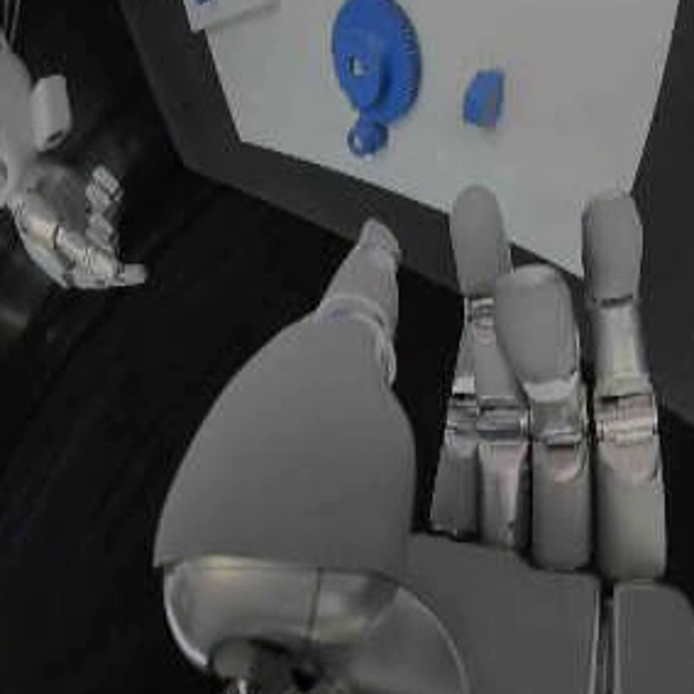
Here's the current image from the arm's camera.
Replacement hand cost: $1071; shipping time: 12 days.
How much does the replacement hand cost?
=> $1071
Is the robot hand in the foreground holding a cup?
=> No, there is no cup in the hand.
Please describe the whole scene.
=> A grey robotic hand with metallic joints fills the foreground, reaching towards a pale surface with a dark border. Several blue parts lie on that surface, including a large round one with a toothed edge. Another robotic hand is visible at the left against a dark background.
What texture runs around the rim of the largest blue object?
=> Fine ridges, like gear teeth
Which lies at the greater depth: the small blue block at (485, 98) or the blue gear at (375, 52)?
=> the blue gear
